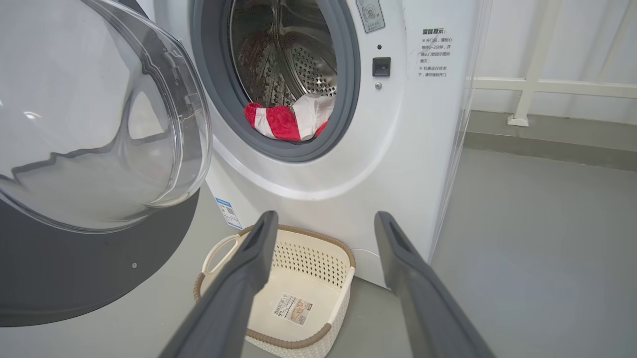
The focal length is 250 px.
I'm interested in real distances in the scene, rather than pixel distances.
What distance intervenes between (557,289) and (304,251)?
52.4 centimetres

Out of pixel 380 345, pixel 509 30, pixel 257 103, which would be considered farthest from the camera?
pixel 509 30

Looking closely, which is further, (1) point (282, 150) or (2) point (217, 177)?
(2) point (217, 177)

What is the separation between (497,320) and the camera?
1.460ft

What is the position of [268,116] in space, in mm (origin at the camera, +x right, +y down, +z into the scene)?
(-102, -129, 508)

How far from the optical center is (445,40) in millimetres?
233

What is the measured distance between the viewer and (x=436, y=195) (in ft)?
1.078

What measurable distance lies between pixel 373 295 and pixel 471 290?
0.202 m

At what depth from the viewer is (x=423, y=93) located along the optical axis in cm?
26.8

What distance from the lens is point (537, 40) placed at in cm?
72.7

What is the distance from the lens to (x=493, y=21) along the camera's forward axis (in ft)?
2.534

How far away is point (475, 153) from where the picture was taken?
901 mm

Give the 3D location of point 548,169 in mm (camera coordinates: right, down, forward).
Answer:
(759, -30, 780)

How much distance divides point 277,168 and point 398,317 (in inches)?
15.08

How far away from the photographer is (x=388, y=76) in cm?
29.5

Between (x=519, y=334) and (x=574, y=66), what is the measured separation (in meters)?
0.868

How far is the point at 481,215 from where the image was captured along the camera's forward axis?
66.4 cm

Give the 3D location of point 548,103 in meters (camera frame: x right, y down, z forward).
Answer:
(0.871, -0.284, 0.892)

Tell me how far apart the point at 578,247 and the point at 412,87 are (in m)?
0.626

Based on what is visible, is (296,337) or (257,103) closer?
(296,337)

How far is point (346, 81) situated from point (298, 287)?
450 mm

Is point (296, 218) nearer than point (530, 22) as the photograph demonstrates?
Yes

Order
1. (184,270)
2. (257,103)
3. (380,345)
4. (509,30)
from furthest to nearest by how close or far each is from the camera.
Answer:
(509,30) > (184,270) > (257,103) > (380,345)
